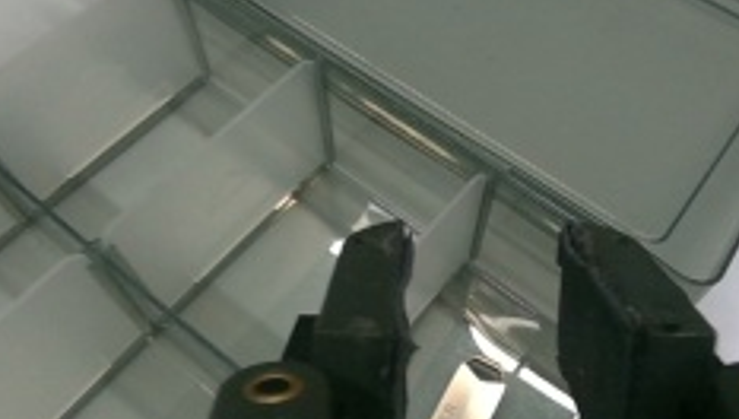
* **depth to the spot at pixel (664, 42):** 8.2 inches.
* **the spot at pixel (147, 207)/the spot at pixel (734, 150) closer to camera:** The spot at pixel (147, 207).
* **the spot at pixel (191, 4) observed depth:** 7.3 inches.
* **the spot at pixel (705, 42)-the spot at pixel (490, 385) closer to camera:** The spot at pixel (490, 385).
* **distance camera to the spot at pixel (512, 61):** 8.1 inches.
